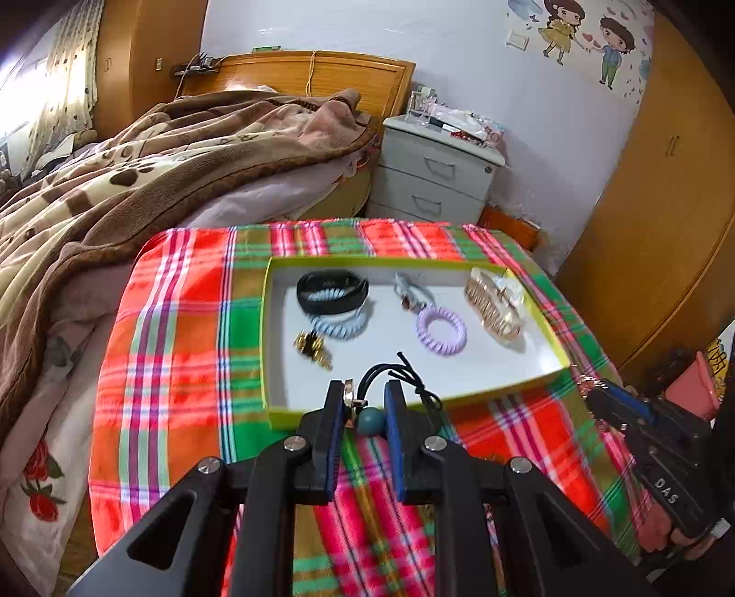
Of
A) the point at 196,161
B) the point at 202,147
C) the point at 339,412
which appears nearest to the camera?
the point at 339,412

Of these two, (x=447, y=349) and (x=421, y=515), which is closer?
(x=421, y=515)

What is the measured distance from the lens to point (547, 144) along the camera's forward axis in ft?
2.999

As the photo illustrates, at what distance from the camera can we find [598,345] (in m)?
0.306

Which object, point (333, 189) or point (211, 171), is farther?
point (333, 189)

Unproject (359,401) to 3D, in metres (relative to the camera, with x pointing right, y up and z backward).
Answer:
(-0.002, -0.037, -0.117)

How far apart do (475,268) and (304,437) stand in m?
0.272

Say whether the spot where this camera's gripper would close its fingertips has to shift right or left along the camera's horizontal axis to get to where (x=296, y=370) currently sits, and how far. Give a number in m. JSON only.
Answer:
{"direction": "left", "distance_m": 0.050}

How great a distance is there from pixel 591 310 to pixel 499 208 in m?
0.616

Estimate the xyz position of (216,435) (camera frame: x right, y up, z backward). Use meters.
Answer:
(-0.100, -0.082, -0.161)

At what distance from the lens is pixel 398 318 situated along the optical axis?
266mm

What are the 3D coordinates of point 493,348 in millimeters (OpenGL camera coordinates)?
(131, -33, -263)

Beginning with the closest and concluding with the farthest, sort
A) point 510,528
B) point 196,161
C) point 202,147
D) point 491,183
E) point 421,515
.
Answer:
1. point 510,528
2. point 421,515
3. point 196,161
4. point 202,147
5. point 491,183

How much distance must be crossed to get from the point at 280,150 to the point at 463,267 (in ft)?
1.577

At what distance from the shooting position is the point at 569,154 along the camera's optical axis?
2.924ft

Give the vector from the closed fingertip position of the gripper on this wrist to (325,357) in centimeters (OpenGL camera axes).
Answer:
(-2.9, 0.2, -9.0)

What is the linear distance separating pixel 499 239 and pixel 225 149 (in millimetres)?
540

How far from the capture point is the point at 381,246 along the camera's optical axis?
0.335 m

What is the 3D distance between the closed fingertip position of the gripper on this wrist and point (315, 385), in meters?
0.083

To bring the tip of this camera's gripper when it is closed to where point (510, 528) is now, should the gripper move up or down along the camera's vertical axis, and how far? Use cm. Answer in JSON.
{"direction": "down", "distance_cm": 2.0}

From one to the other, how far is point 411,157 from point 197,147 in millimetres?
671

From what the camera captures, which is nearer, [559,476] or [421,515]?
[421,515]

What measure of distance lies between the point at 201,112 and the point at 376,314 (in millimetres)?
1206

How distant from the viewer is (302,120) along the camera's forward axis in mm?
789

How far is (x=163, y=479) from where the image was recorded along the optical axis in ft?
0.419

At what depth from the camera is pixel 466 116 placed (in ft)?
2.681

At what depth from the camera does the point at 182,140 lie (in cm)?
63.6
